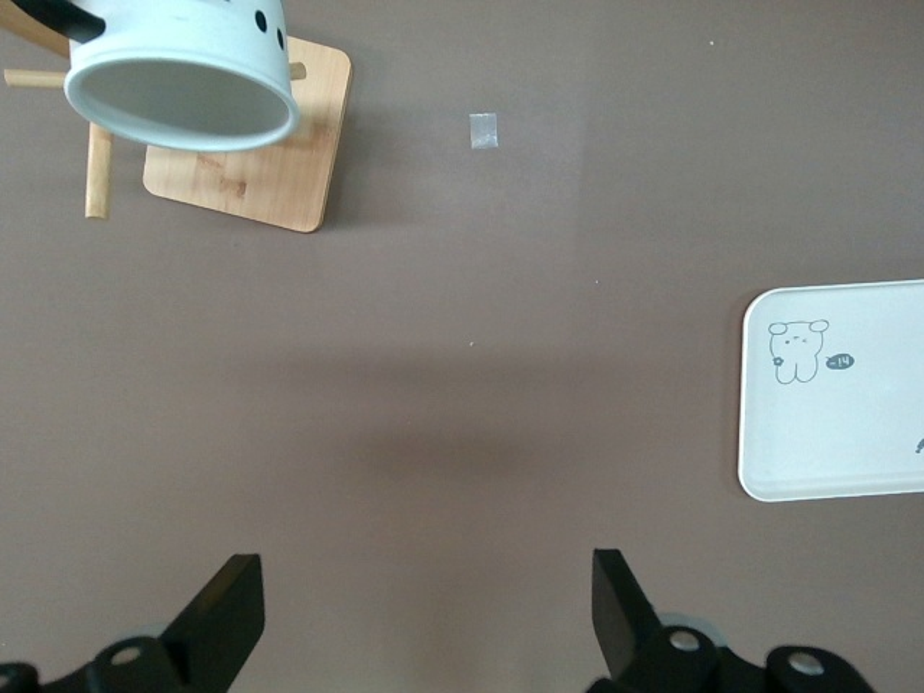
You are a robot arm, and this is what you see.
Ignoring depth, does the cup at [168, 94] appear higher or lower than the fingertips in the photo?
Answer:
higher
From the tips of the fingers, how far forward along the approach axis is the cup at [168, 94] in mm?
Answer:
123
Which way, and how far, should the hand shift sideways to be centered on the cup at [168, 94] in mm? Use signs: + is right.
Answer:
-136
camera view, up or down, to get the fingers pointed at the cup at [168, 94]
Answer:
up
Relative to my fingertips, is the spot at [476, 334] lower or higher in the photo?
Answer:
higher
